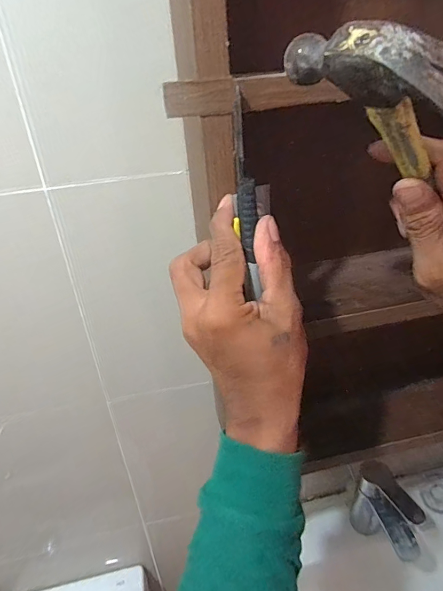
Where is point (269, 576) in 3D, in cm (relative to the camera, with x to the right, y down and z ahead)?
(3.2, 18.7, 26.7)

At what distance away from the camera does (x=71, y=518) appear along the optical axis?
817mm

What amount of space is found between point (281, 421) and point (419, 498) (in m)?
0.610

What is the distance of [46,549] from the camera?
0.785m

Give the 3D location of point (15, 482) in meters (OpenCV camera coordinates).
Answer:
(-0.414, 0.375, 0.805)

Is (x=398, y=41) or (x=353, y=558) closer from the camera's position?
(x=398, y=41)

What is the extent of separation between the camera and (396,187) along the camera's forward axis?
255mm

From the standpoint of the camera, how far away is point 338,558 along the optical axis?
2.316ft

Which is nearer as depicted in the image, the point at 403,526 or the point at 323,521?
the point at 403,526

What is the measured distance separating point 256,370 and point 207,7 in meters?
0.234

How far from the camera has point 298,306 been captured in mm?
284

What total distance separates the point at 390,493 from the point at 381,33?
2.020 ft

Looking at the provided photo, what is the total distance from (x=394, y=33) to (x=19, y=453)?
0.910 meters

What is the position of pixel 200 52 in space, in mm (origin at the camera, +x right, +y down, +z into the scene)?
(-14, -161, 265)

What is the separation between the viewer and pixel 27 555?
77.4cm

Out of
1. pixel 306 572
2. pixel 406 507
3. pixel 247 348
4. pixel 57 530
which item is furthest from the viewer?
pixel 57 530

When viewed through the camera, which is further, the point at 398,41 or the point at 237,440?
the point at 237,440

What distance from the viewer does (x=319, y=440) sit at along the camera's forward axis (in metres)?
0.524

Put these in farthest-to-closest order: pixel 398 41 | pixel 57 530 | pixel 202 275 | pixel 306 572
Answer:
pixel 57 530, pixel 306 572, pixel 202 275, pixel 398 41

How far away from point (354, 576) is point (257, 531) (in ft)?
1.880

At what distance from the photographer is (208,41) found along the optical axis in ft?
0.858

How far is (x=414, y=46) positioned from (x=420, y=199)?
3.92 inches

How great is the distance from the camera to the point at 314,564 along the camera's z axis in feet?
2.285
